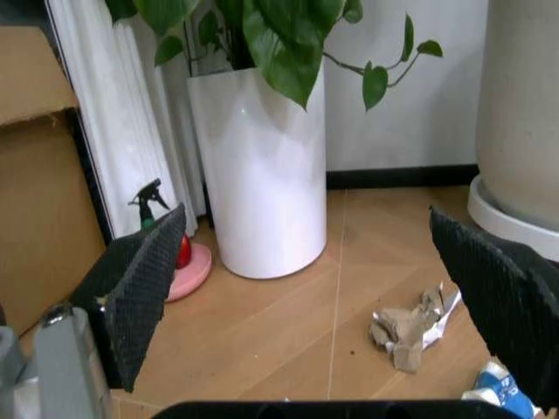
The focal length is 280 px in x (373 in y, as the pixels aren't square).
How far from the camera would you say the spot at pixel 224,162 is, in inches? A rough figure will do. 28
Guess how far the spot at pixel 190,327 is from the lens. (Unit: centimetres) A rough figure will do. 69
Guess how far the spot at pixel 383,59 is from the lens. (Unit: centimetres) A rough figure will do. 103
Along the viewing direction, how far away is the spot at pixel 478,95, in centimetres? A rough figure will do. 98
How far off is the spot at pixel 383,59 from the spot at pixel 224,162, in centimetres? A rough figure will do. 69
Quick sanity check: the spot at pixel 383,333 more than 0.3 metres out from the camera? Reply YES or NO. YES
